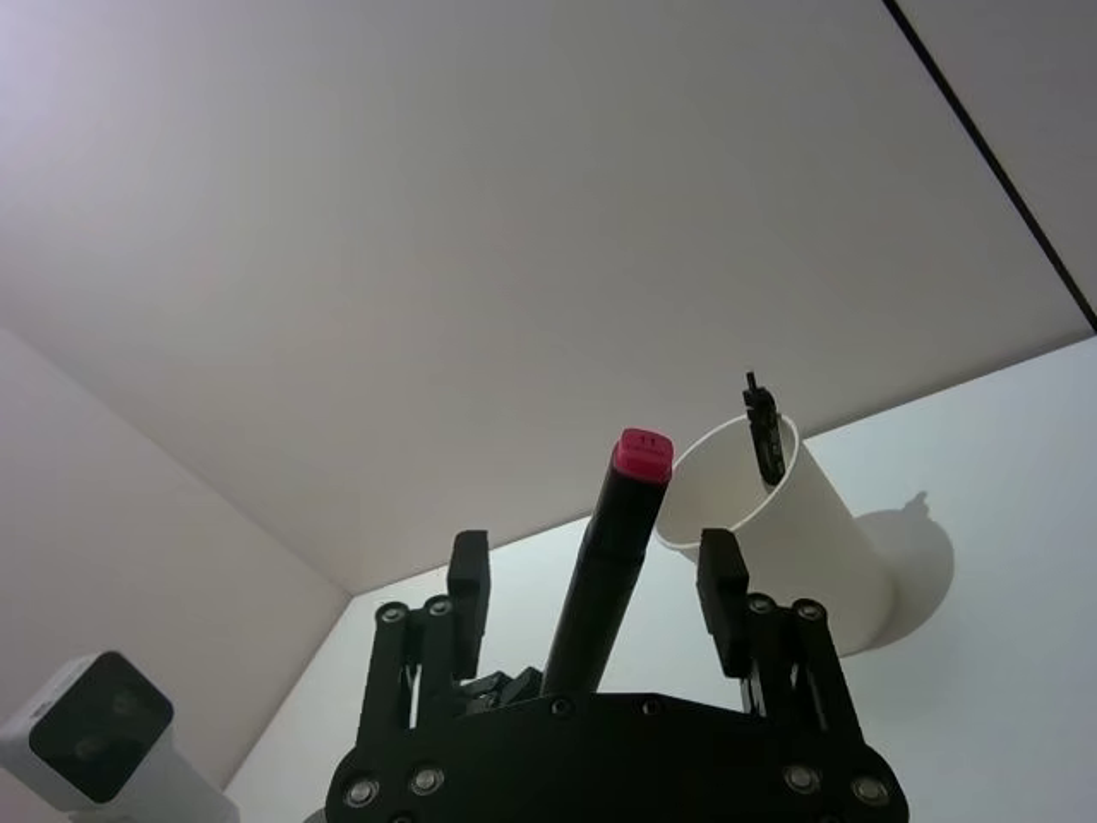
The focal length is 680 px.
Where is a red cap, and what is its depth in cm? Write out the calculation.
Pixel: (641, 453)
Edge pixels: (614, 449), (673, 461)
Span in pixels = √((673 - 614)² + (461 - 449)²) = 60 px
True span ≈ 1.3 cm
Depth = focal length · true span / span in pixels = 680 · 1.3 / 60 = 14.7 cm
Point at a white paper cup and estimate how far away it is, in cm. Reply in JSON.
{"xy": [801, 540], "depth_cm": 30.8}
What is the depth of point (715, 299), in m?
0.46
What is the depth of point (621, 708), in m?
0.12
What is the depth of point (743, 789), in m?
0.11
